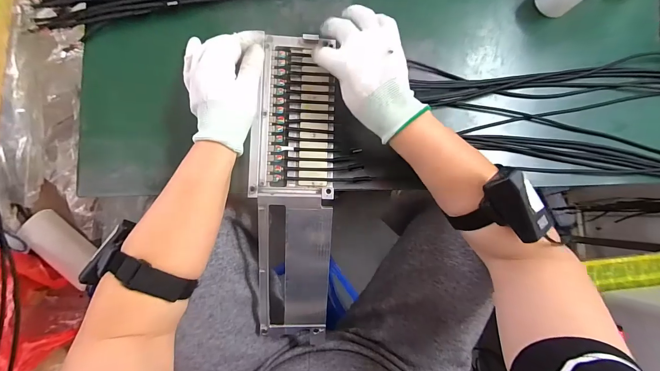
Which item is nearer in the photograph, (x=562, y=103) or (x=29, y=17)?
(x=29, y=17)

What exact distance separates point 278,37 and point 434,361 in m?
0.48

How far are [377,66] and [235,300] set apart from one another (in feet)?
1.08

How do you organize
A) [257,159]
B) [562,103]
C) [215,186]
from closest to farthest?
[215,186]
[257,159]
[562,103]

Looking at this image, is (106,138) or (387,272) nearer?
(106,138)

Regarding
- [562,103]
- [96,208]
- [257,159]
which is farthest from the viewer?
[96,208]

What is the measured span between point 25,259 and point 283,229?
593 millimetres

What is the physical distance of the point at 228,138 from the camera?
324mm

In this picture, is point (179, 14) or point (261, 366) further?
point (261, 366)

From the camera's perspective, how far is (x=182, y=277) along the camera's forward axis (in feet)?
0.95

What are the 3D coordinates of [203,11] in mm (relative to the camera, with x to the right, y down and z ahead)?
(-154, -214, 372)

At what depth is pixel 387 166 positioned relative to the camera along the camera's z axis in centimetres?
38.0

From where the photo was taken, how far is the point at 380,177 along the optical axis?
15.15 inches

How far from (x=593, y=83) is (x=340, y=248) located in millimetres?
793

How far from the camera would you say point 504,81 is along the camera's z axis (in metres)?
0.39

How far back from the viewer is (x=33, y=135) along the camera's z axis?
430mm

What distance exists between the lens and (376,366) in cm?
42.2

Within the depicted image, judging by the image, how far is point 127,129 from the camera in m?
0.35

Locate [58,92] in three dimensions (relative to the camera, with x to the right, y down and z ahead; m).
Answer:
(-0.406, -0.140, 0.454)

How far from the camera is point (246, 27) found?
37.8 centimetres

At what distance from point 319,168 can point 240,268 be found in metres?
0.17

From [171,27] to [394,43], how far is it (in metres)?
0.27

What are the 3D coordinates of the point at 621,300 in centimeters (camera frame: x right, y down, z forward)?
(49.6, 19.6, 51.5)
